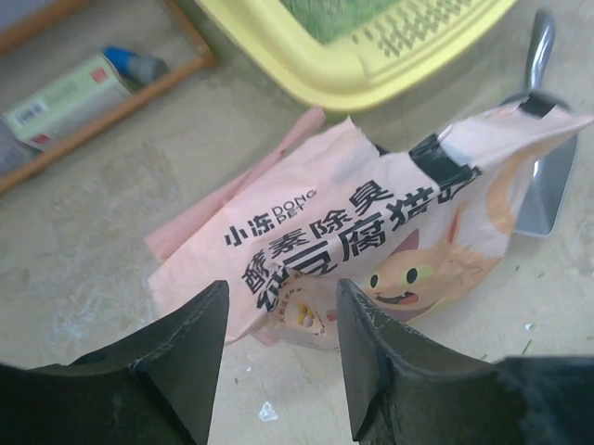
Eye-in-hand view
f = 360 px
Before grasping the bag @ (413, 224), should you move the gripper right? Yes.
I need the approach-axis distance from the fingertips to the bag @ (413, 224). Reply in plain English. 62 mm more.
